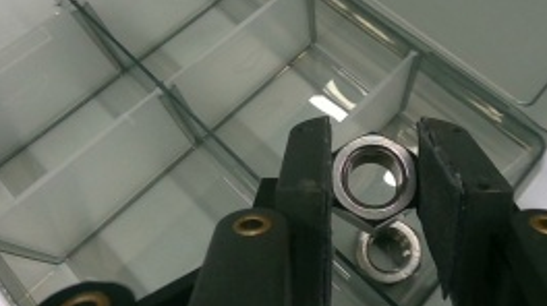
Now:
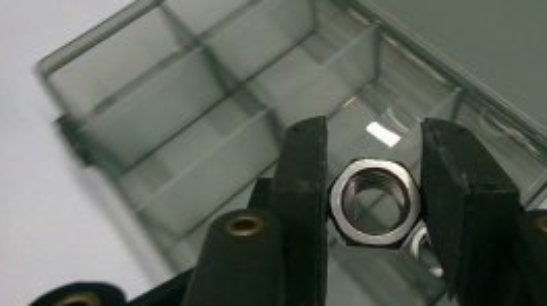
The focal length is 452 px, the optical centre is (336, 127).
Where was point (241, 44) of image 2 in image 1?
[136, 3]
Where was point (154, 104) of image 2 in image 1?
[15, 84]
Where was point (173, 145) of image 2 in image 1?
[54, 137]
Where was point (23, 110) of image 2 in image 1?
out of view
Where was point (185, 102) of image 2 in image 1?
[64, 80]
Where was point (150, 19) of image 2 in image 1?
out of view
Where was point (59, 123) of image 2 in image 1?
out of view
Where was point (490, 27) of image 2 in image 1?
out of view
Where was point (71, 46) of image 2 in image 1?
out of view
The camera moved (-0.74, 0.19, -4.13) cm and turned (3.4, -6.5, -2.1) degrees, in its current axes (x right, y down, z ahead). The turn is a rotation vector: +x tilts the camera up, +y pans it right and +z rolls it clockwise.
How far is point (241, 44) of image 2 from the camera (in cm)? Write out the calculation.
Same point in image 1: (136, 3)
Lens distortion: small
Corrected for the turn = (136, 3) rotated by (-3.4, 6.5, 2.1) degrees = (201, 30)
Parallax in x = 201 - 241 = -40 px
Pixels from centre = 201 - 336 = -135 px
Depth = (focal length × move right - pixels from centre × move ahead) / parallax = (452 × (-0.74) - (-135) × (-4.13)) / (-40) = (-334.48 - 557.55) / (-40) = -892.03 / (-40) = 22.3 cm
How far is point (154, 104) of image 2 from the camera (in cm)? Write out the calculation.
Same point in image 1: (15, 84)
Lens distortion: small
Corrected for the turn = (15, 84) rotated by (-3.4, 6.5, 2.1) degrees = (89, 103)
Parallax in x = 89 - 154 = -65 px
Pixels from centre = 89 - 336 = -247 px
Depth = (focal length × move right - pixels from centre × move ahead) / parallax = (452 × (-0.74) - (-247) × (-4.13)) / (-65) = (-334.48 - 1020.11) / (-65) = -1354.59 / (-65) = 20.8 cm
